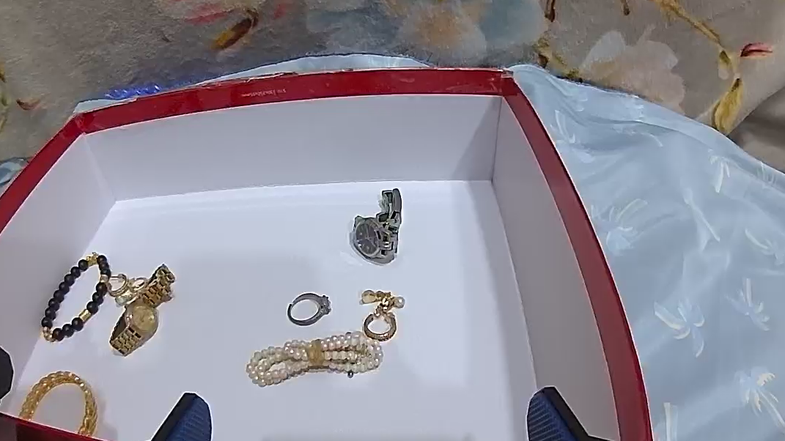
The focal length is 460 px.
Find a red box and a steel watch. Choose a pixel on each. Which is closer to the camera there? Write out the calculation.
Red box: pixel (580, 257), depth ≈ 16.4 cm
Steel watch: pixel (379, 229), depth ≈ 28.4 cm
Comparison: 16.4 < 28.4
Closer: red box
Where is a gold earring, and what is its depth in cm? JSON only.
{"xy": [381, 317], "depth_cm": 24.9}
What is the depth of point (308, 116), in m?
0.289
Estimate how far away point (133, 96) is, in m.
0.387
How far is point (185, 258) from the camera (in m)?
0.289
